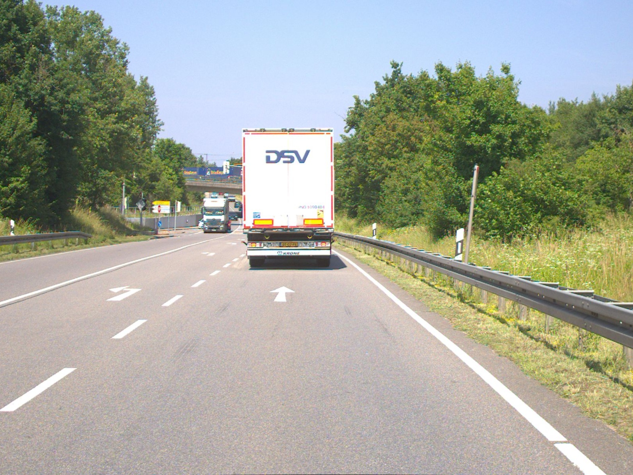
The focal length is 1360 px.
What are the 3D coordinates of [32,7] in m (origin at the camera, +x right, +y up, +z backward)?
(-15.28, 12.29, -72.89)

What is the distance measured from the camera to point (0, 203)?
222 ft

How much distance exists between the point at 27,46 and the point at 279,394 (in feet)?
209

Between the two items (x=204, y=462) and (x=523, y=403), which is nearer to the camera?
(x=204, y=462)

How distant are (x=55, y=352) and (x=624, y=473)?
8.25 m

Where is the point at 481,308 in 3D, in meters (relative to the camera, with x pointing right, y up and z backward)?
(2.58, -1.10, -21.17)

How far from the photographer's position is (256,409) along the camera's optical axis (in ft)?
34.7

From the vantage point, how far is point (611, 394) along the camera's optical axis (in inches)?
426

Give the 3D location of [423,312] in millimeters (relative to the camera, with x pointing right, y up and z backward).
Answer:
(1643, -1143, -20857)

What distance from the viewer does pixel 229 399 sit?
36.5 ft

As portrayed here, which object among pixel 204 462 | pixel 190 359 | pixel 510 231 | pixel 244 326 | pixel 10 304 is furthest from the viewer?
pixel 510 231

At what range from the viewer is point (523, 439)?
9.03 metres

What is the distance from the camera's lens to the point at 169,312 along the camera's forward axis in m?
20.4

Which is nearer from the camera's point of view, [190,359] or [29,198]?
[190,359]

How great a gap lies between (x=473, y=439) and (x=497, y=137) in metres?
44.8

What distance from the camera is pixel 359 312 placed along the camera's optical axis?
2092 cm

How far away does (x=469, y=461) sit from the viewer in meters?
8.34

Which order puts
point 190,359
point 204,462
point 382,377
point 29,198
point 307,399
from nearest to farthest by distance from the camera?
point 204,462 → point 307,399 → point 382,377 → point 190,359 → point 29,198

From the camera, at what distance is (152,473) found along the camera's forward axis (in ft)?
26.3

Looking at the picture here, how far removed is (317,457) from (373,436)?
84cm

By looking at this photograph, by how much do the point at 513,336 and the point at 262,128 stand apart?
21.8 metres

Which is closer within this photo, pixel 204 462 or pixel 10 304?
pixel 204 462

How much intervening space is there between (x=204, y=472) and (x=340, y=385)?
4.11m
